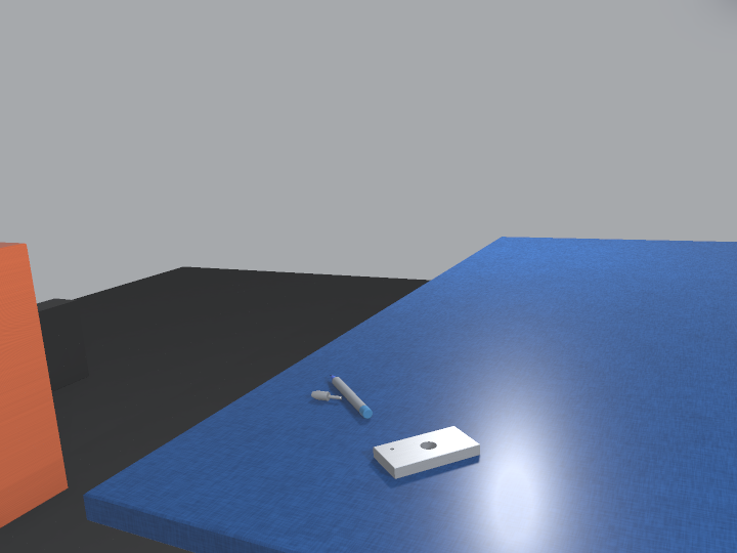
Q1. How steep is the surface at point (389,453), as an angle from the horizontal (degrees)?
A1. Approximately 1 deg

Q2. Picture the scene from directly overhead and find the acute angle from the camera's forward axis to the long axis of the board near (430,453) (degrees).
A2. Approximately 67 deg

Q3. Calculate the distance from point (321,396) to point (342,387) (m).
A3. Approximately 0.03 m

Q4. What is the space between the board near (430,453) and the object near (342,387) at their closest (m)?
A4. Approximately 0.08 m

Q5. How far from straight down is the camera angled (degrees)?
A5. Approximately 77 deg

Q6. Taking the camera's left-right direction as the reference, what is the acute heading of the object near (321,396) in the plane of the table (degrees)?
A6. Approximately 24 deg

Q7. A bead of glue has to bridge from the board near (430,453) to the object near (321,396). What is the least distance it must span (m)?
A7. Approximately 0.14 m

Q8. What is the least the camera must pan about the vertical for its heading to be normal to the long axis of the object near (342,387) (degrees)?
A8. Approximately 69 deg

